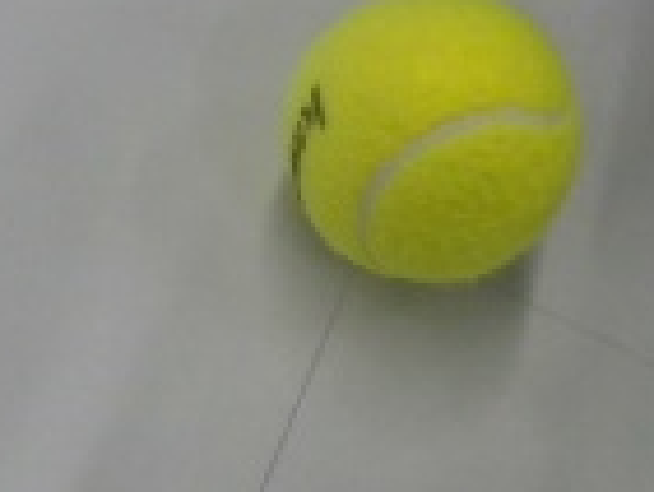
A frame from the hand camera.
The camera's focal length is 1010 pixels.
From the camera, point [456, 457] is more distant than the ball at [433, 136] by 0.031 metres.
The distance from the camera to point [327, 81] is 0.213 metres.
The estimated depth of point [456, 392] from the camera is 0.243 metres.
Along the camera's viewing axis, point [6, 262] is 0.225 metres out.
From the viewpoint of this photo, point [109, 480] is 0.209 metres away.
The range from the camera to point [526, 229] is 0.218 metres.
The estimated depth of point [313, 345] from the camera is 0.238 metres.
